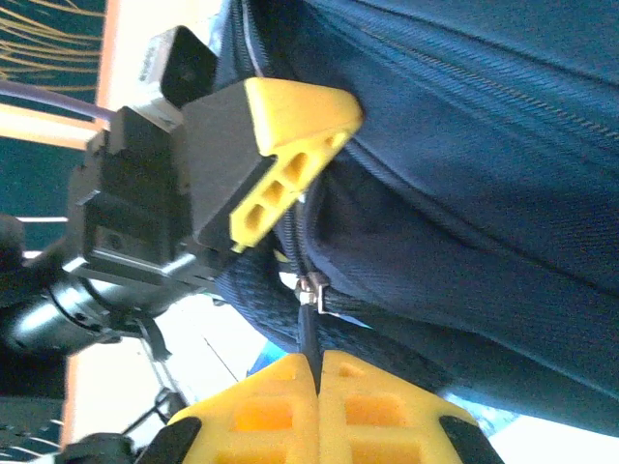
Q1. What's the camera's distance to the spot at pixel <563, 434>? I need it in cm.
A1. 16.1 cm

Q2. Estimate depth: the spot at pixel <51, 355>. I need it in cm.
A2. 19.1 cm

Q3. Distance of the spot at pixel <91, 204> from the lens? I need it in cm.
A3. 13.0 cm

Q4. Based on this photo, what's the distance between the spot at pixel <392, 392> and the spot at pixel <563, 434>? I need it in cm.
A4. 14.2 cm

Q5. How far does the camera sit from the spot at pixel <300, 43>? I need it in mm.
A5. 141 mm

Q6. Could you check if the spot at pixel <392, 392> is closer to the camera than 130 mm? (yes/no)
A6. Yes

